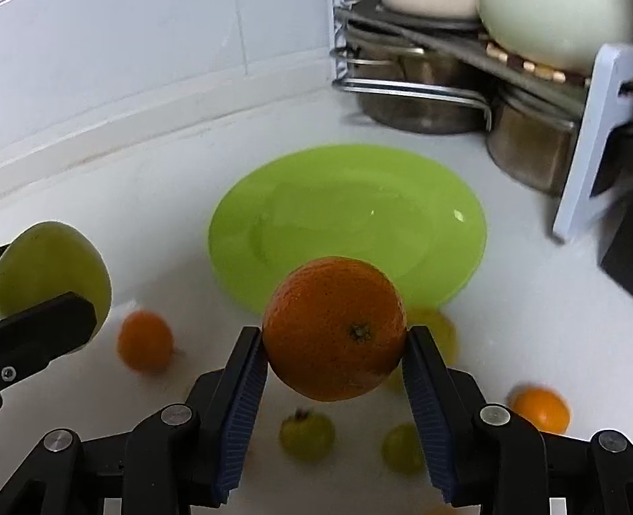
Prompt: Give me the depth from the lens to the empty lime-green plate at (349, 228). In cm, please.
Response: 34.2 cm or so.

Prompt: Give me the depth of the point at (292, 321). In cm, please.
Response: 10.9 cm or so.

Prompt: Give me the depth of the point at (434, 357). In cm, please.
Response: 10.1 cm or so.

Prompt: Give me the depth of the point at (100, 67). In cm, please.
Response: 43.3 cm or so.

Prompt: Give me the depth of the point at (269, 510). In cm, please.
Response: 19.1 cm or so.

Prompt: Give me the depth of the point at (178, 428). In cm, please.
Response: 7.7 cm or so.

